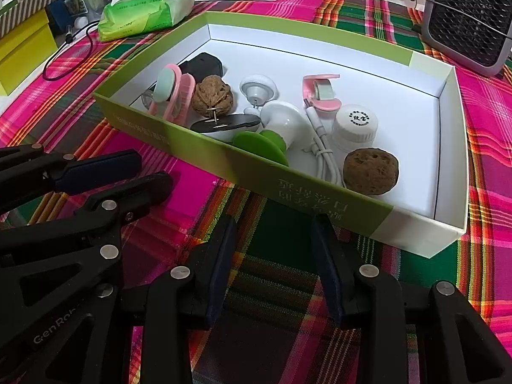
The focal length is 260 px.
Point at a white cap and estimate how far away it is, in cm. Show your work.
Pixel: (356, 124)
Opposite edges: (333, 123), (375, 134)
Span in the image = sqrt((375 - 333)^2 + (134 - 123)^2) = 43 px
Physical span ≈ 2.6 cm
Distance = focal length * physical span / span in the image = 260 * 2.6 / 43 = 15.7 cm
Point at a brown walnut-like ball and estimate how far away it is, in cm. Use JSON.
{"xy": [370, 169], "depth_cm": 12.1}
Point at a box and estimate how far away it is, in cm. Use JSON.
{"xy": [412, 93], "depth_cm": 19.2}
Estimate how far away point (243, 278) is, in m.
0.11
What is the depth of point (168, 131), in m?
0.13
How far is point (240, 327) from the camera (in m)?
0.10
